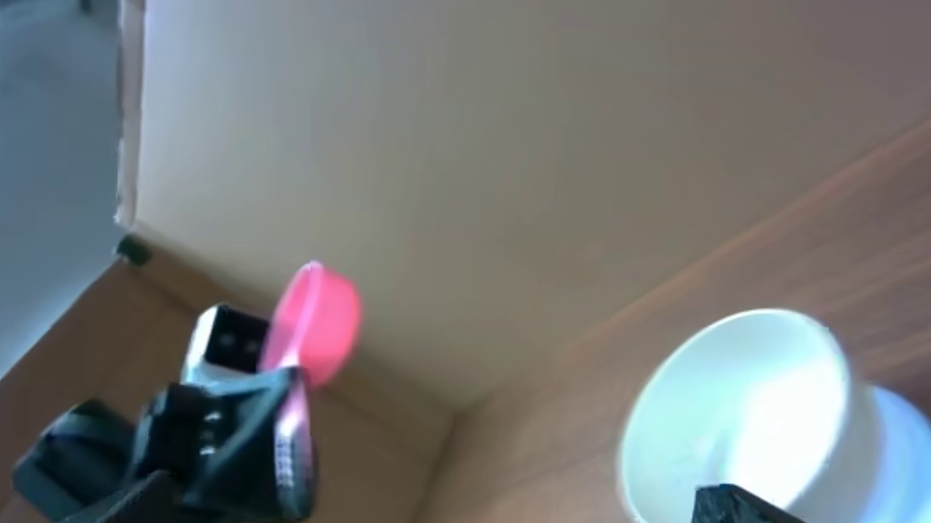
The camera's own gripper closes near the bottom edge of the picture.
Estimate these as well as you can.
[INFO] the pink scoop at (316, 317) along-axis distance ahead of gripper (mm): 193
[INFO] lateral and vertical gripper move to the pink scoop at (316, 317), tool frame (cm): left by 6.8, down by 5.7
